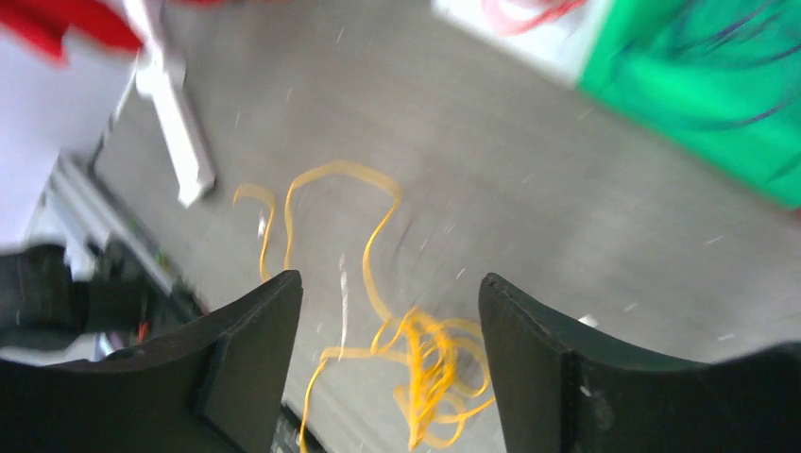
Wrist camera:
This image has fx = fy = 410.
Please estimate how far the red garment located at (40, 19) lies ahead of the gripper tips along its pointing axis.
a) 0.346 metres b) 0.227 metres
b) 0.227 metres
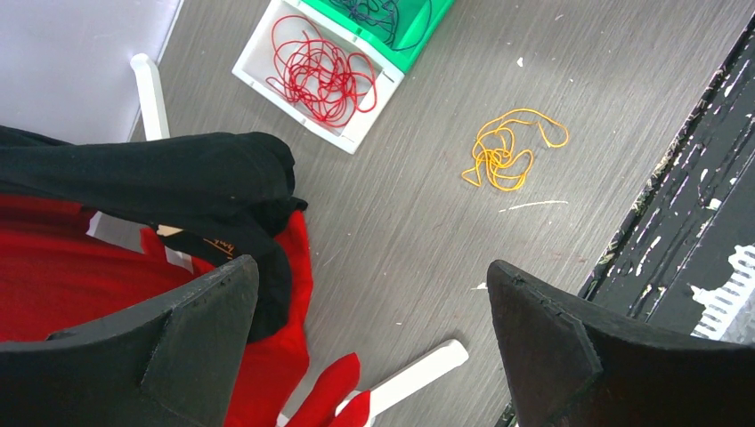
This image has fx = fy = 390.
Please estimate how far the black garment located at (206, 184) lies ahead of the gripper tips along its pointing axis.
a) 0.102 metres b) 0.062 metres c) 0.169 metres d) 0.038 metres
a) 0.102 metres
